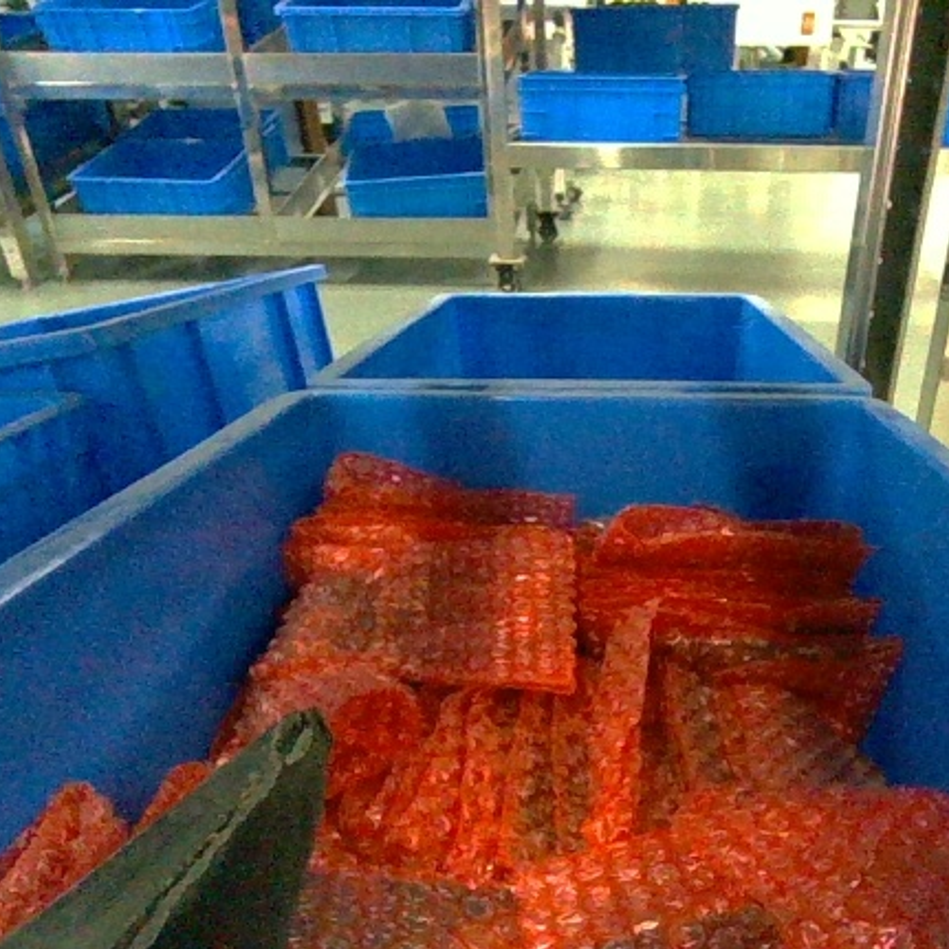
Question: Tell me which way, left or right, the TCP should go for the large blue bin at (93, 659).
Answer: I'm going with left.

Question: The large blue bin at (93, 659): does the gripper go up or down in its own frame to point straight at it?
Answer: Move the gripper down.

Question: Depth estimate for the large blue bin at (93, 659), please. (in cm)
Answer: Roughly 30.0 centimeters from the viewpoint.

